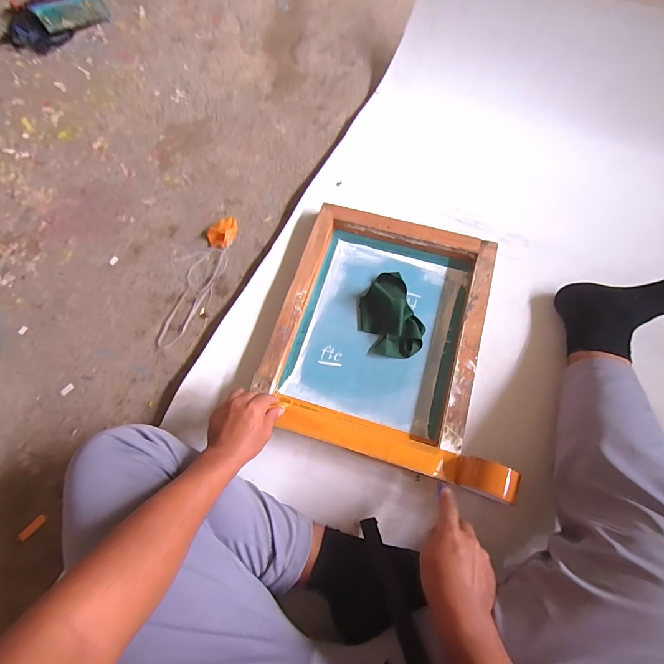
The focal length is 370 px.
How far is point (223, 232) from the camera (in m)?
0.80
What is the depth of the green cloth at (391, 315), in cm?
70.9
